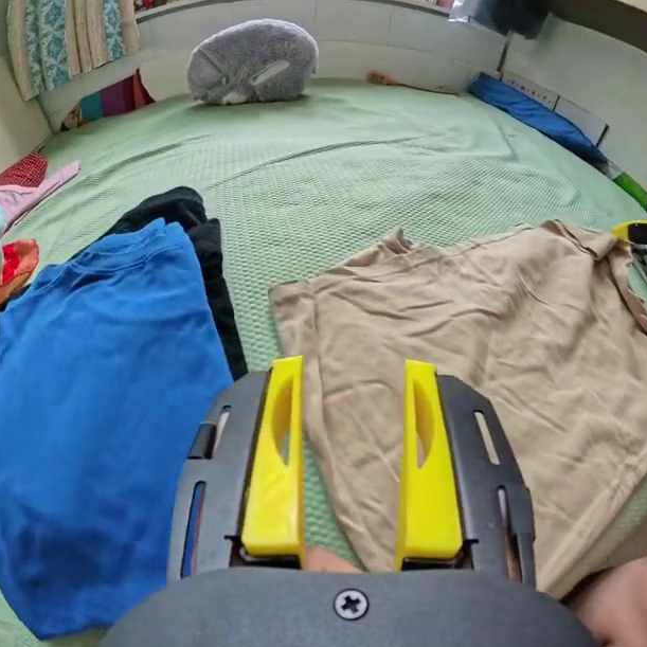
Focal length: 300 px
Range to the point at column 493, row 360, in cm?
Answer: It's about 27.9 centimetres away.
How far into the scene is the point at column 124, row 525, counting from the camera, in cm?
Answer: The depth is 14.7 centimetres.
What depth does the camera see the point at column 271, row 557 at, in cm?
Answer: Roughly 5.5 centimetres from the viewpoint.
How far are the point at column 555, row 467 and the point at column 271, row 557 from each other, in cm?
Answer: 29.3 centimetres
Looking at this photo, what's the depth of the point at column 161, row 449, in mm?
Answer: Roughly 180 millimetres from the viewpoint.
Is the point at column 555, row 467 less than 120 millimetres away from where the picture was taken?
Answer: No.
